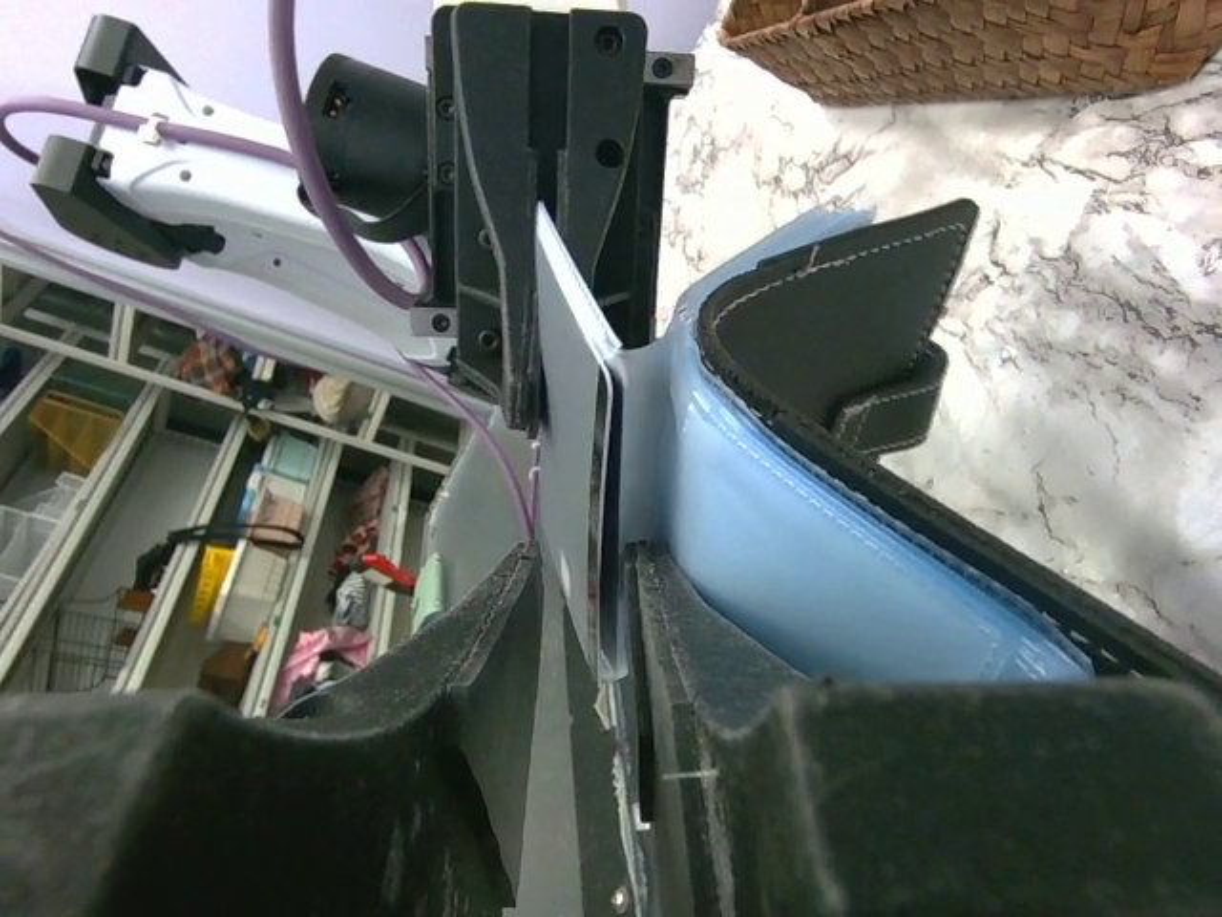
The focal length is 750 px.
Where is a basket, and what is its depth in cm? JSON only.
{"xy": [79, 428], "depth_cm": 241.6}
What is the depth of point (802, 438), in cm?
11.0
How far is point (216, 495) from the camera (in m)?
2.469
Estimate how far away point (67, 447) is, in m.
2.357
